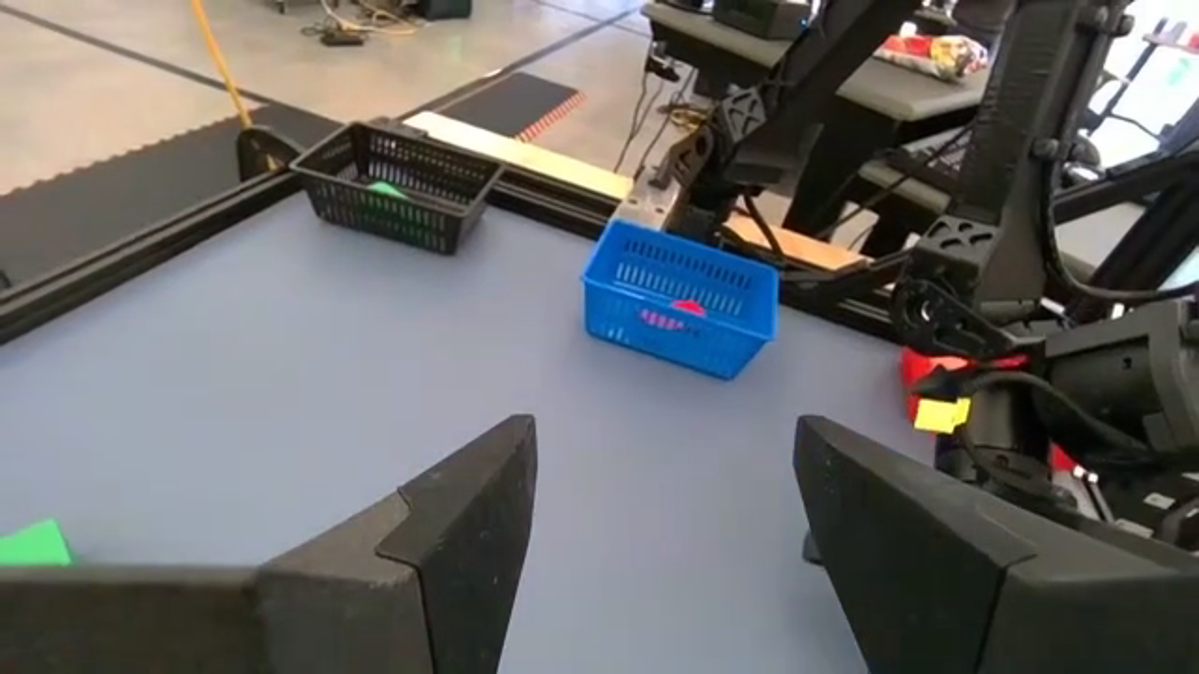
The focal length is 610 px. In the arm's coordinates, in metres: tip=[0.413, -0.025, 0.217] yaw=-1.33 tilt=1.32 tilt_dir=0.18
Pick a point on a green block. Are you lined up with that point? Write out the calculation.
Green block: pixel (34, 545)
Spot straight below the gripper: below the picture
Offset right in the picture ≈ -0.210 m
Offset up in the picture ≈ 0.076 m
Picture right, in the arm's axes = (cos(yaw), sin(yaw)) = (cos(-1.33), sin(-1.33)) = (0.238, -0.971)
Picture up, in the arm's axes = (-sin(yaw), cos(yaw)) = (0.971, 0.238)
Move = offset right * picture right + offset up * picture up = -0.210 * (0.238, -0.971) + 0.076 * (0.971, 0.238) = (0.024, 0.222) m
Goal = tip + move = (0.413, -0.025) + (0.024, 0.222) = (0.437, 0.197) m
Length of the move = sqrt(0.024^2 + 0.222^2) = 0.223 m
Lined up (within 0.02 m)? 0.223 >= 0.02, so no
